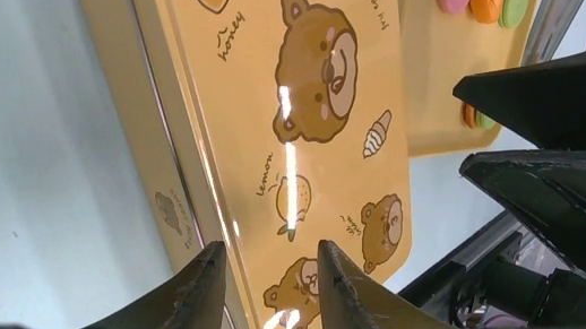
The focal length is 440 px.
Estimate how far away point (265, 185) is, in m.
0.162
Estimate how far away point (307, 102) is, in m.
0.166
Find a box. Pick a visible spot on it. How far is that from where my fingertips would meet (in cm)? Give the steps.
Where the fingertips would meet: at (269, 250), depth ~ 14.9 cm
Box: at (247, 39), depth ~ 14.1 cm
Ahead = object depth - fingertip depth = 14.1 - 14.9 = -0.8 cm
Right of the fingertips ~ -0.7 cm
Down from the fingertips ~ -6.9 cm
Straight-line distance = sqrt(ahead**2 + right**2 + down**2) = sqrt((-0.8)**2 + (-0.7)**2 + (-6.9)**2) = 7.0 cm
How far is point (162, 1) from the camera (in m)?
0.121
